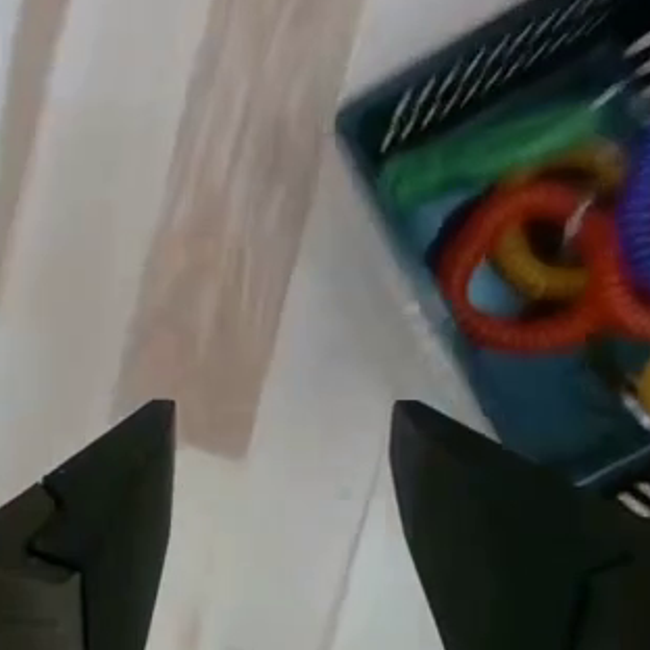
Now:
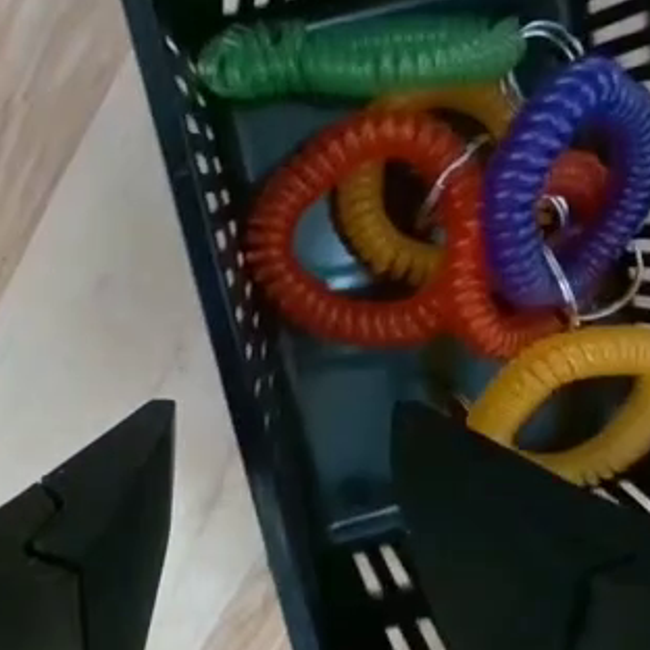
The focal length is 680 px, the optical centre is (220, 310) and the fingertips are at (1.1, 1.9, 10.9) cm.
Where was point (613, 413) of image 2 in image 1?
out of view
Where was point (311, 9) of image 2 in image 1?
[438, 130]
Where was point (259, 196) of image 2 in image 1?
[437, 267]
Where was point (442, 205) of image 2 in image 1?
[580, 240]
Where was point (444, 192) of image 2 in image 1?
[579, 231]
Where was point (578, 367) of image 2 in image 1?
out of view
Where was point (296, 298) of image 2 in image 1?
[475, 333]
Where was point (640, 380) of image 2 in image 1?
out of view
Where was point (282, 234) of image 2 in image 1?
[459, 290]
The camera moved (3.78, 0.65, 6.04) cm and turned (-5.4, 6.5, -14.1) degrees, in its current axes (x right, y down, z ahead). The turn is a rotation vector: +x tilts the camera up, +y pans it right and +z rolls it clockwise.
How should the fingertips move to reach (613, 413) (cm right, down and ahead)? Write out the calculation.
Match in image 1: out of view, so can't triangulate
Depth by eye ~ 16.4 cm
Right of the camera = (x - centre x) * depth / focal length = (613 - 220) * 16.4 / 680 = 9.5 cm
Down from the camera = (y - centre y) * depth / focal length = (413 - 310) * 16.4 / 680 = 2.5 cm
Offset = (right, down, depth) - fingertips = (9.5, 2.5, 16.4) - (1.1, 1.9, 10.9) = (8.4, 0.6, 5.5) cm
Between the fingers? no
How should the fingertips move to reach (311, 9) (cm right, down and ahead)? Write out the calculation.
Match in image 1: (438, 130)
Lens distortion: small
With the camera's turn undone = (438, 130) rotated by (5.4, -6.5, 14.1) degrees = (405, 117)
Disparity in y = 117 - 9 = 108 px
Pixels from centre = 117 - 310 = -193 px
Depth = (focal length * move down - pixels from centre * move ahead) / disparity = (680 * 0.65 - (-193) * 6.04) / 108 = (442 - (-1165.72)) / 108 = 1607.72 / 108 = 14.9 cm
Right of the camera = (x - centre x) * depth / focal length = (311 - 220) * 14.9 / 680 = 2.0 cm
Down from the camera = (y - centre y) * depth / focal length = (9 - 310) * 14.9 / 680 = -6.6 cm
Offset = (right, down, depth) - fingertips = (2.0, -6.6, 14.9) - (1.1, 1.9, 10.9) = (0.9, -8.5, 4.0) cm
Between the fingers? no
